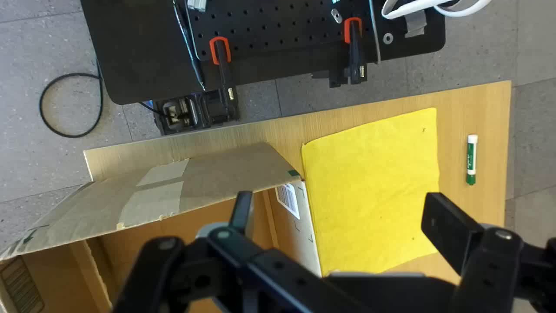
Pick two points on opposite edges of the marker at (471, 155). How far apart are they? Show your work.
Real span ≈ 12.0 cm
Endpoints: (471, 185), (472, 134)
Span in the image = sqrt((472 - 471)^2 + (185 - 134)^2) = 51 px
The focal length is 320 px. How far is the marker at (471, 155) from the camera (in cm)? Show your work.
Depth = focal length * real span / span in the image = 320 * 12.0 / 51 = 75.3 cm
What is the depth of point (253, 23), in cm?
53.5
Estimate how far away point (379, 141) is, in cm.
68.0
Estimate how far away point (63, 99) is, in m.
1.272
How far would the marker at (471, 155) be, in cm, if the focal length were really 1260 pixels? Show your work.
Depth = focal length * real span / span in the image = 1260 * 12.0 / 51 = 296.5 cm
